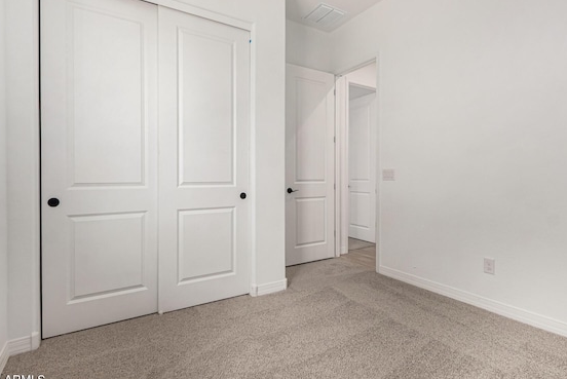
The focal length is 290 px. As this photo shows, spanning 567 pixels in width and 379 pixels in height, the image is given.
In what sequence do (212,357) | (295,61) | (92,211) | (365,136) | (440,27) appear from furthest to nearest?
(365,136) → (295,61) → (440,27) → (92,211) → (212,357)

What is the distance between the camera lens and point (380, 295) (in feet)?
8.40

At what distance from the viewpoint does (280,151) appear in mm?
2691

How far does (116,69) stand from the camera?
2105 millimetres

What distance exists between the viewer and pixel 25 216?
1842mm

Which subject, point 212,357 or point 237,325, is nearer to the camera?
point 212,357

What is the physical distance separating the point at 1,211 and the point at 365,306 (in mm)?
2426

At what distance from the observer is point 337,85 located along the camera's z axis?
149 inches

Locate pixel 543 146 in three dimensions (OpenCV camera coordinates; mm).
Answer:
(1790, -297, 1897)

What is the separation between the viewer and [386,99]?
119 inches

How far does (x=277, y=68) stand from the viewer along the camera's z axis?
8.66 feet

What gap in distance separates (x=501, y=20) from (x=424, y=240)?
1.90 meters

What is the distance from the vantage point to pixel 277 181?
2683 mm

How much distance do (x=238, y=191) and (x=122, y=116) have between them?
3.34 ft

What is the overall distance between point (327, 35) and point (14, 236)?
370 cm

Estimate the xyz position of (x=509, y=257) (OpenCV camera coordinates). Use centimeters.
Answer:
(169, 50, 210)

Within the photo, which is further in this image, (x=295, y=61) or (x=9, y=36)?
(x=295, y=61)

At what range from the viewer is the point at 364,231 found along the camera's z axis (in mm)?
4961

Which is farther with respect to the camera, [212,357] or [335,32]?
[335,32]

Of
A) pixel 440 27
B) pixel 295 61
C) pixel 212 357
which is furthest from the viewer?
pixel 295 61

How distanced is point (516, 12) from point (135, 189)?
3.06 metres

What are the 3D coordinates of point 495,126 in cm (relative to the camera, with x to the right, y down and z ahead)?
(164, -49, 215)

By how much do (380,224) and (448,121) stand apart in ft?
4.05
